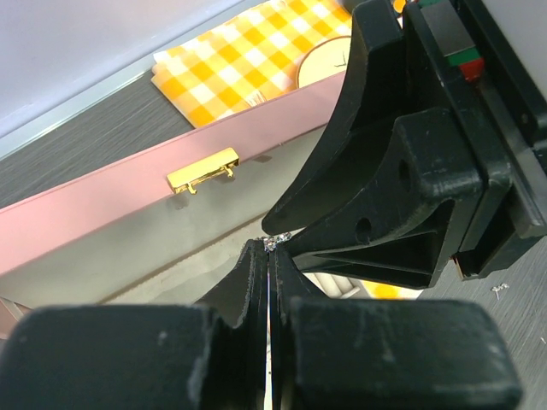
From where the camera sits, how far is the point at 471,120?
7.2 centimetres

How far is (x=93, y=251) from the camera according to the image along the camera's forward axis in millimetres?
166

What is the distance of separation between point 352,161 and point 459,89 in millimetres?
60

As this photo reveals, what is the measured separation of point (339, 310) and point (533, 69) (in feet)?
0.241

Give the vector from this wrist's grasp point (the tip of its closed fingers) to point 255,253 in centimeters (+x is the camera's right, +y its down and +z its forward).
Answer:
(-0.4, -0.1, -2.6)

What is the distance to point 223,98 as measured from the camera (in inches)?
17.30

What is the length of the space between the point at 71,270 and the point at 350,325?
179 mm

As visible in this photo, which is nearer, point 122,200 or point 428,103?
point 428,103

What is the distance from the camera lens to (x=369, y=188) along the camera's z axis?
0.106 m

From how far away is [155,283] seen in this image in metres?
0.246

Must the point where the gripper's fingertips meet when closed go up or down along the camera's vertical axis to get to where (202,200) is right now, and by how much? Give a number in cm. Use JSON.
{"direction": "up", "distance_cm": 2.2}

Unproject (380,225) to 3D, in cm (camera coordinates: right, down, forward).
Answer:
(3.2, 0.6, 10.1)

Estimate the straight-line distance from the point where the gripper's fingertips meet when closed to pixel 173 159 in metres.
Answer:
0.057

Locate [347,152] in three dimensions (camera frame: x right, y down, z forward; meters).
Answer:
(0.028, -0.021, 0.129)

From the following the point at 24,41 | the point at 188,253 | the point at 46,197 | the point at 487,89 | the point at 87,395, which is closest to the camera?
the point at 87,395

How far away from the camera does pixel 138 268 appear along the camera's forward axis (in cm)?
22.1

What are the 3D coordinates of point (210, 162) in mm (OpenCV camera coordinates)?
(-28, -19, 146)

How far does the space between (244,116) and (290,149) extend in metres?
0.035

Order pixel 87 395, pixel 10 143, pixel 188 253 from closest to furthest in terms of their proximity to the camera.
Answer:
1. pixel 87 395
2. pixel 188 253
3. pixel 10 143

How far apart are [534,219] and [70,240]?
0.477 feet

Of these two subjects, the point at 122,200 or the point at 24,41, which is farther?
the point at 24,41

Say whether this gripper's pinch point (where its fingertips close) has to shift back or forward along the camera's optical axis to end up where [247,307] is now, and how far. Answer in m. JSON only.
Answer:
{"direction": "back", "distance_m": 0.075}

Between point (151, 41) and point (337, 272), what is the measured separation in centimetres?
43.8

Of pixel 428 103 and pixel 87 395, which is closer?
pixel 87 395

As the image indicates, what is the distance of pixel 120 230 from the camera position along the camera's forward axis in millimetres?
160

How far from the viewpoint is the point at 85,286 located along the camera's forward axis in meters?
0.201

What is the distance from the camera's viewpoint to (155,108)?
42.2cm
